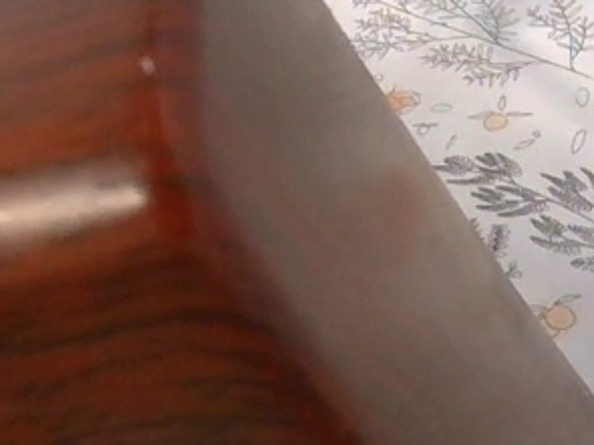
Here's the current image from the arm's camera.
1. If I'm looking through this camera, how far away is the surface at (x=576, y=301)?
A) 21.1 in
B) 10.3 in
B
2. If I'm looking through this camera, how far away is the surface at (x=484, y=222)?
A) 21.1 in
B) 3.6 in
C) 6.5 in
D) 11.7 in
D
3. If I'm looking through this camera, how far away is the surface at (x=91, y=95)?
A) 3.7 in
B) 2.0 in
B
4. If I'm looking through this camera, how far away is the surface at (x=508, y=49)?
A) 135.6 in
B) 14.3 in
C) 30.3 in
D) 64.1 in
B
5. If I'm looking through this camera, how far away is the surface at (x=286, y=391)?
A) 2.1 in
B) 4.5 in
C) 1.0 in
A
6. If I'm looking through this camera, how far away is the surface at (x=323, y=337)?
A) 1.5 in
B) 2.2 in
B
